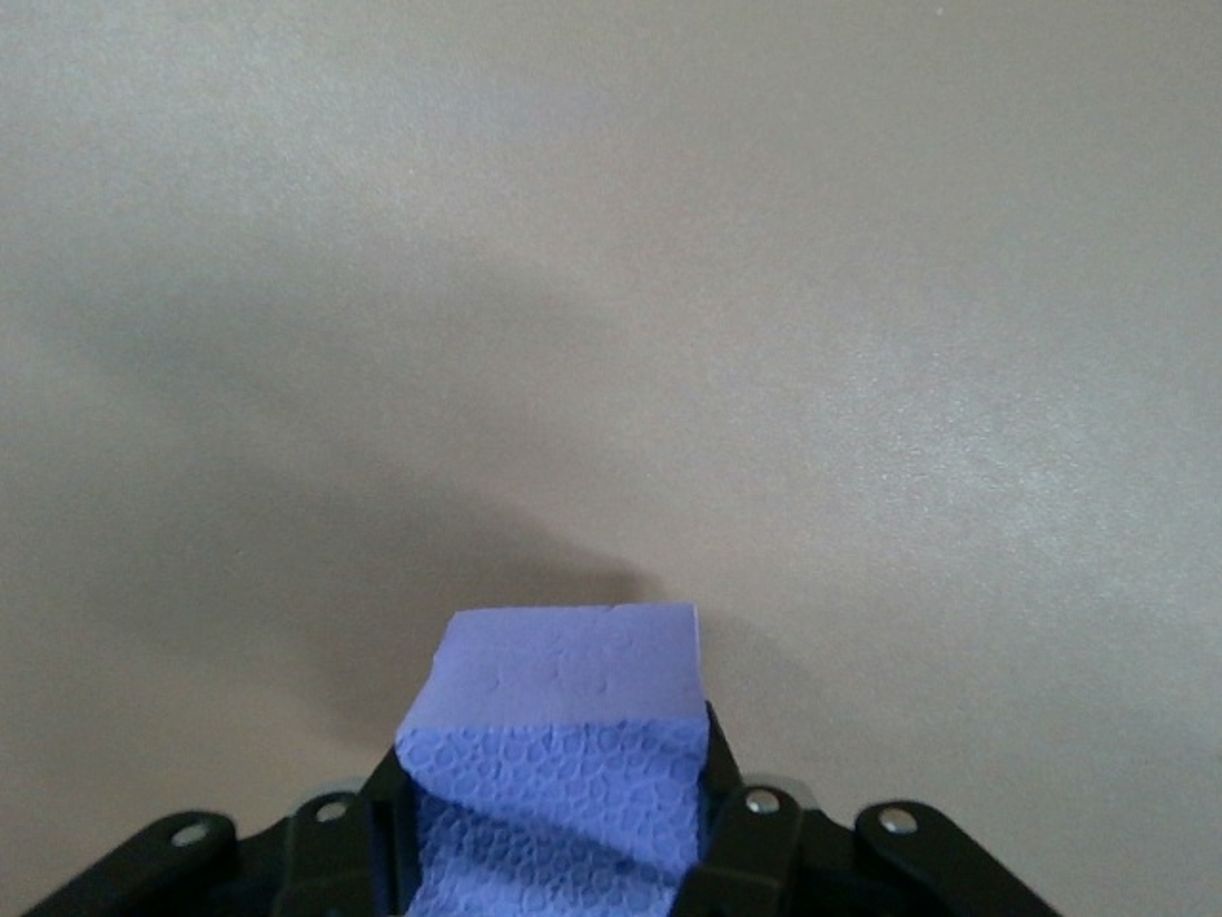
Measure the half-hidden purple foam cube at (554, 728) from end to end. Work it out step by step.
Real size ≈ 5.3 cm
Edge pixels: (408, 714), (706, 744)
Size in pixels = √((706 − 408)² + (744 − 714)²) = 300 px
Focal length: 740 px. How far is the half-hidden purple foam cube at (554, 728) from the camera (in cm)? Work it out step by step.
Distance from the camera = focal length × real size ÷ size in pixels = 740 × 5.3 ÷ 300 = 13.1 cm
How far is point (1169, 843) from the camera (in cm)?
20.9
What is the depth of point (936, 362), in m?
0.196
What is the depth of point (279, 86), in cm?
19.5
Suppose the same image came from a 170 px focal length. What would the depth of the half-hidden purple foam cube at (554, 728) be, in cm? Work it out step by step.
Distance from the camera = focal length × real size ÷ size in pixels = 170 × 5.3 ÷ 300 = 3.0 cm
